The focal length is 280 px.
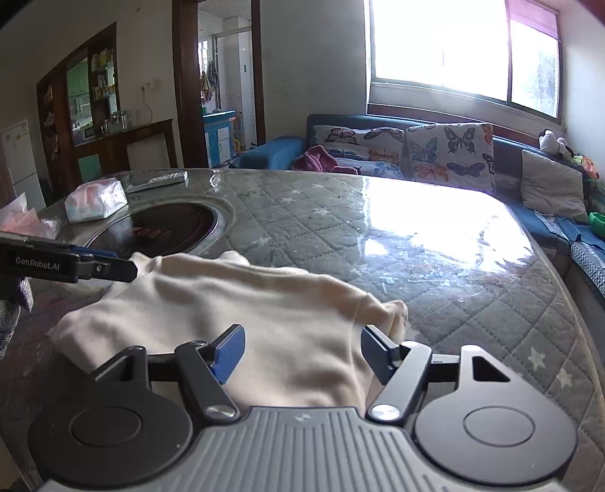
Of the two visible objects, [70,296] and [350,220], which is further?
[350,220]

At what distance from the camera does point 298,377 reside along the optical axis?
162 millimetres

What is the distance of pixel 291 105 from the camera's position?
1890 millimetres

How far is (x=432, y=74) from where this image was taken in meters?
2.012

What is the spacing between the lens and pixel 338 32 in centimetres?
150.5

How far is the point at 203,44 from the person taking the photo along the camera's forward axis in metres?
2.817

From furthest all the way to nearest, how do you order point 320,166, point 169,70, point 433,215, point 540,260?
1. point 169,70
2. point 320,166
3. point 433,215
4. point 540,260

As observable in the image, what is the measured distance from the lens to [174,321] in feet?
0.662

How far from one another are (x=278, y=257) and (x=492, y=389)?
277 millimetres

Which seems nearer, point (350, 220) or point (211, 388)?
point (211, 388)

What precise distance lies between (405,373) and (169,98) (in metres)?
2.809

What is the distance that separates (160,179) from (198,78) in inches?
87.63

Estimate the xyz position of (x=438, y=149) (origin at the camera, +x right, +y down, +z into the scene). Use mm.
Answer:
(865, -723, 1546)

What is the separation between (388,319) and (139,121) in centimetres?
303.0

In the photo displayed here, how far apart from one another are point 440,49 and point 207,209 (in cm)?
277.7

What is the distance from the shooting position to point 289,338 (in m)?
0.189

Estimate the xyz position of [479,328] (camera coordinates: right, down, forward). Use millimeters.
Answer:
(158, 59, 211)

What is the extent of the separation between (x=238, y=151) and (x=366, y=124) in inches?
109.42

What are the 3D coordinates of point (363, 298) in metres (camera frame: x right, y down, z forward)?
(0.047, 0.028, 0.213)

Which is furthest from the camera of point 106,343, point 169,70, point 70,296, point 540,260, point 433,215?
point 169,70

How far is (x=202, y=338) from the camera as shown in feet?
0.603

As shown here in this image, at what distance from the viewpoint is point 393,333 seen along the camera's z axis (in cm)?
19.6

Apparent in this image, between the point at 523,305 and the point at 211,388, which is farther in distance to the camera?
the point at 523,305
